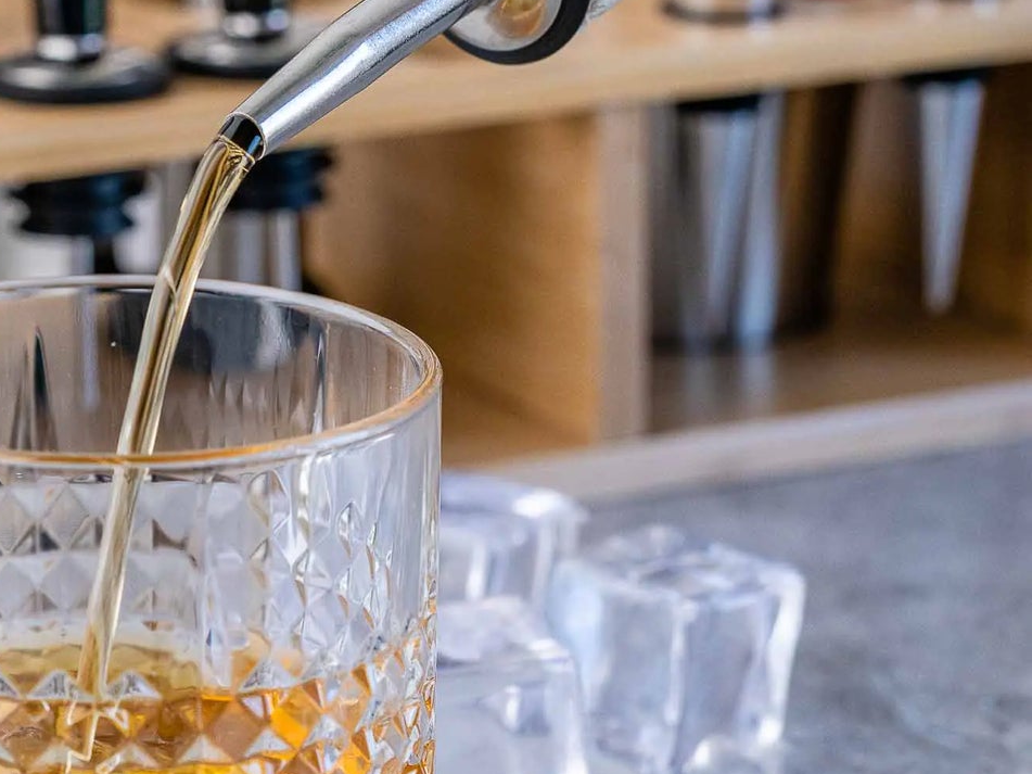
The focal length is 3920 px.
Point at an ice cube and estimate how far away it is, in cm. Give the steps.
Pixel: (679, 650)
Endpoints: (591, 549), (774, 770)
Size in pixels = sqrt((774 - 591)**2 + (770 - 549)**2) = 287 px
Actual size ~ 4.2 cm
Distance = focal length * actual size / size in pixels = 3920 * 4.2 / 287 = 57.4 cm
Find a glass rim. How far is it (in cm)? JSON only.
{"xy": [101, 461], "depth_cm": 46.5}
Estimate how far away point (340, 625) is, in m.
0.49
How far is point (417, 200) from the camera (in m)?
0.74
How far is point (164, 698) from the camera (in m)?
0.48
